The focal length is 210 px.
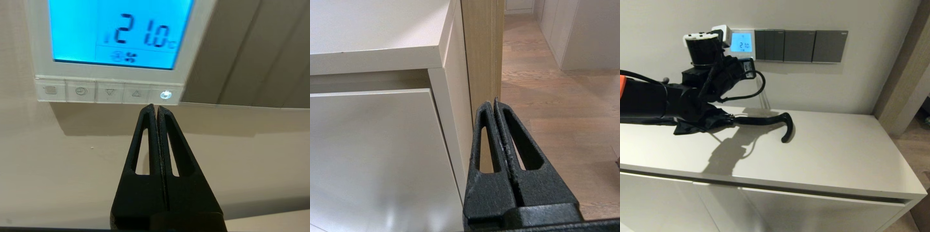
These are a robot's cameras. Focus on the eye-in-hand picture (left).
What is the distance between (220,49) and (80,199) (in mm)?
196

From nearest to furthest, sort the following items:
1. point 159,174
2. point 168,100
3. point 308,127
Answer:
point 159,174 < point 168,100 < point 308,127

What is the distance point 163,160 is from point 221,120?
11.1cm

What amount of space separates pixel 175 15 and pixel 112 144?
111 mm

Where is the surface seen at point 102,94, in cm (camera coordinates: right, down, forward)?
(-3.1, -1.3, 12.4)

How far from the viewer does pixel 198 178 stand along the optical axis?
0.274 ft

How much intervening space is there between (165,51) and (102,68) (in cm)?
3.6

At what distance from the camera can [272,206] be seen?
1.139 feet

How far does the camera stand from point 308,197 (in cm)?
36.0

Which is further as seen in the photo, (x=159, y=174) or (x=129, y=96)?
(x=129, y=96)

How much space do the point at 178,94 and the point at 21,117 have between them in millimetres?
108

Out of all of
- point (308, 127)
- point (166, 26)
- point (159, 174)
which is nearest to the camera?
point (159, 174)

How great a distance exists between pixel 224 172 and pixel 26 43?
0.760 ft

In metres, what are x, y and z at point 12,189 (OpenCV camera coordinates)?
(-0.130, 0.067, 0.180)

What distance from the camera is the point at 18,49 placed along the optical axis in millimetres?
110

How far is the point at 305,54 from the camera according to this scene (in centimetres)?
14.6

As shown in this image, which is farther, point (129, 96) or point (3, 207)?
point (3, 207)

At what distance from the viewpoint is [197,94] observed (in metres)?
0.143

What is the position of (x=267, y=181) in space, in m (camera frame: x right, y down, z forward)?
(0.151, 0.089, 0.290)

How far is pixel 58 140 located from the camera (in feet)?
0.516

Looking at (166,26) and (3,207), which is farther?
(3,207)

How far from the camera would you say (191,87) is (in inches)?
5.46

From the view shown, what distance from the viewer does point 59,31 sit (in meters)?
0.097
